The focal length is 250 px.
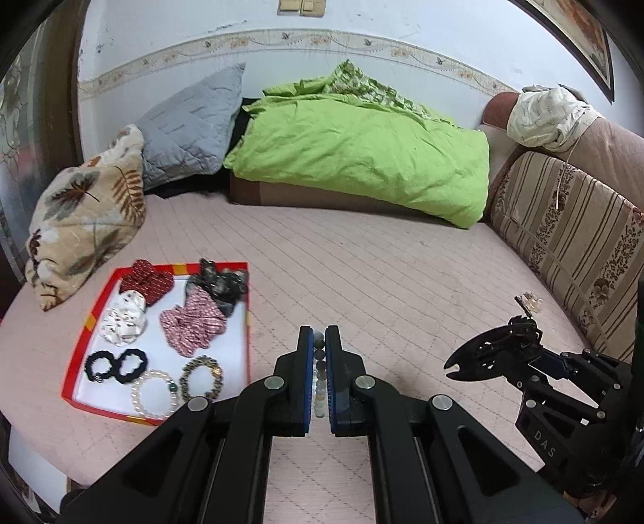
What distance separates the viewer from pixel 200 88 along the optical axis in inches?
21.45

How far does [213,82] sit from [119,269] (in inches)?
23.84

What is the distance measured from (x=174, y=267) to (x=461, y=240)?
0.67 metres

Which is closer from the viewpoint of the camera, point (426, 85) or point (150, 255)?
point (150, 255)

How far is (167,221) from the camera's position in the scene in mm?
534

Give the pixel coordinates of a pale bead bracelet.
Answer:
[319,373]

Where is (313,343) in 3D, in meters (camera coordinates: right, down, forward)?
(-0.003, 0.033, 0.109)

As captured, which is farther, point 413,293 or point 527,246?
point 527,246

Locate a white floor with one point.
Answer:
[100,387]

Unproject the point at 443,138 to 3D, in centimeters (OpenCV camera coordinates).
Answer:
(36.1, -38.4, 58.7)

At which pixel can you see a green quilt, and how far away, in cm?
(362, 149), 53.9 cm

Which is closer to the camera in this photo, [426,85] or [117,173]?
[117,173]

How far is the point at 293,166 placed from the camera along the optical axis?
1.805ft

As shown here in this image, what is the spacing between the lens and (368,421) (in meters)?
0.07

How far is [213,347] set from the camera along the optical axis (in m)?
0.28

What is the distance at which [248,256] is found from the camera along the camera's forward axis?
458mm

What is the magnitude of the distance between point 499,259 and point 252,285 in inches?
24.16

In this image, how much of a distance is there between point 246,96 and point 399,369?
937 millimetres

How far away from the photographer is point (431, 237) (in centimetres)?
58.2

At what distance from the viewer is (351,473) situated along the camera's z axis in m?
0.19
